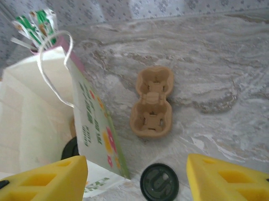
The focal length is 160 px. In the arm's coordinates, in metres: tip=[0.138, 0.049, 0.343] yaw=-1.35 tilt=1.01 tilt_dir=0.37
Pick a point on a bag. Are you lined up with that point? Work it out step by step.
Bag: at (95, 121)
Spot straight below the gripper: (171, 190)
Offset right in the image ≈ -0.104 m
Offset up in the image ≈ 0.101 m
Image right, in the arm's axes = (cos(yaw), sin(yaw)) = (cos(-1.35), sin(-1.35)) = (0.219, -0.976)
Image up, in the arm's axes = (-sin(yaw), cos(yaw)) = (0.976, 0.219)
Move = offset right × image right + offset up × image up = -0.104 × (0.219, -0.976) + 0.101 × (0.976, 0.219) = (0.076, 0.124) m
Target = tip + move = (0.138, 0.049) + (0.076, 0.124) = (0.214, 0.173) m
Distance to move = √(0.076² + 0.124²) = 0.145 m
Lined up (within 0.02 m)? 0.145 ≥ 0.02, so no
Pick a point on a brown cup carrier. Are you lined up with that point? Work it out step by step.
Brown cup carrier: at (151, 103)
Spot straight below the gripper: (171, 190)
Offset right in the image ≈ -0.022 m
Offset up in the image ≈ 0.205 m
Image right, in the arm's axes = (cos(yaw), sin(yaw)) = (cos(-1.35), sin(-1.35)) = (0.219, -0.976)
Image up, in the arm's axes = (-sin(yaw), cos(yaw)) = (0.976, 0.219)
Move = offset right × image right + offset up × image up = -0.022 × (0.219, -0.976) + 0.205 × (0.976, 0.219) = (0.195, 0.066) m
Target = tip + move = (0.138, 0.049) + (0.195, 0.066) = (0.333, 0.115) m
Distance to move = √(0.195² + 0.066²) = 0.206 m
Lined up (within 0.02 m)? 0.206 ≥ 0.02, so no
